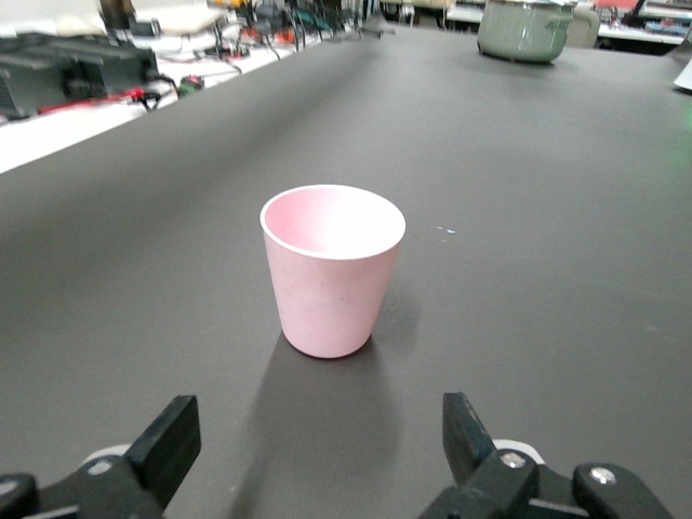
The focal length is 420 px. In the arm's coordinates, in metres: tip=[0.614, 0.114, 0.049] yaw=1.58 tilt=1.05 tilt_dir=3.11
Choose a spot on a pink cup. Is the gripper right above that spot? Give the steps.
Pink cup: pixel (332, 237)
Where the gripper would land: (321, 481)
Gap right in the picture ≈ 0.001 m
Gap up in the picture ≈ 0.128 m
Picture right, in the arm's axes = (cos(yaw), sin(yaw)) = (cos(1.58), sin(1.58)) = (-0.009, 1.000)
Picture up, in the arm's axes = (-sin(yaw), cos(yaw)) = (-1.000, -0.009)
Move = gap right · picture right + gap up · picture up = 0.001 · (-0.009, 1.000) + 0.128 · (-1.000, -0.009) = (-0.128, 0.000) m
New position = tip + move = (0.614, 0.114) + (-0.128, 0.000) = (0.486, 0.114) m
Distance to move = √((-0.128)² + 0.000²) = 0.128 m
Lined up (within 0.02 m)? 0.128 ≥ 0.02, so no
